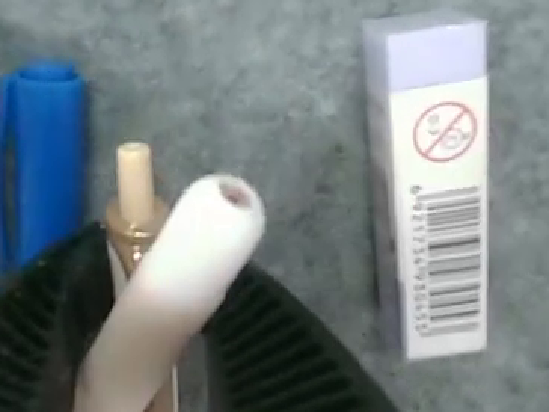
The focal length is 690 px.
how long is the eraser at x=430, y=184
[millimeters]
60 mm.
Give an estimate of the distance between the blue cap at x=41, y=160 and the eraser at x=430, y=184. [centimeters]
6.4 cm.
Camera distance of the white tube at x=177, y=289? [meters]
0.100 m.
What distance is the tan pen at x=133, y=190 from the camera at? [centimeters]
11.7 cm.
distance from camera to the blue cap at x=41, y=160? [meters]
0.117 m.
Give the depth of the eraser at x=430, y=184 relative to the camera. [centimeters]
11.1 cm.
